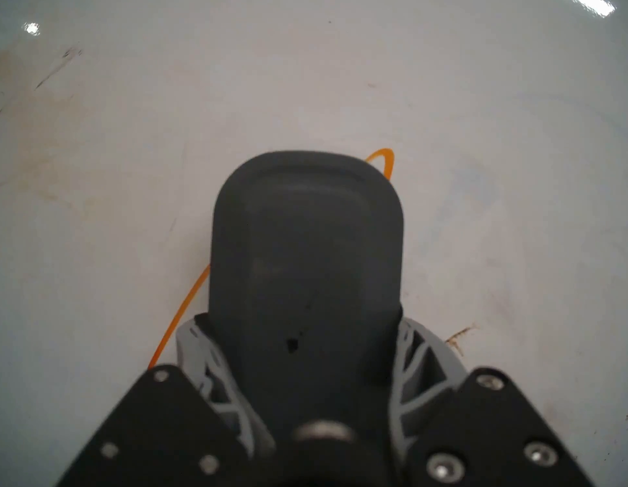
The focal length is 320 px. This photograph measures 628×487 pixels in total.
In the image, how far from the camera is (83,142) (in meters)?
0.113

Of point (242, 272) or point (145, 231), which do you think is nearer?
point (242, 272)

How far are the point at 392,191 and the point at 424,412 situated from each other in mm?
60

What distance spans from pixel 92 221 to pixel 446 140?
0.138m

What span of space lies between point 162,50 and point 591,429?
0.252m

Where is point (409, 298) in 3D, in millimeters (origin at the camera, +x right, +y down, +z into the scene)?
(36, 21, 117)

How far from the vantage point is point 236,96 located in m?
0.111

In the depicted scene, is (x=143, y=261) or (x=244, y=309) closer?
(x=244, y=309)

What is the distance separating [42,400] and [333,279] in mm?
146

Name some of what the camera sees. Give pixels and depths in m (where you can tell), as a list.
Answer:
- eraser (304, 257): 0.090 m
- brownish scratch (454, 338)

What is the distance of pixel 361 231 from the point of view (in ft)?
0.296

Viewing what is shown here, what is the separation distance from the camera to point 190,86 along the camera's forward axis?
11.1 cm

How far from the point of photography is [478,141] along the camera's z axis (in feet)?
0.367

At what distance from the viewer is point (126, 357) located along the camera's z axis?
120 mm

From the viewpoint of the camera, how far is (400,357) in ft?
0.301

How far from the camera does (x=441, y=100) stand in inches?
4.36

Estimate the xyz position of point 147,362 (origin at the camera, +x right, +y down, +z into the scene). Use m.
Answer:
(-0.065, 0.047, 0.120)
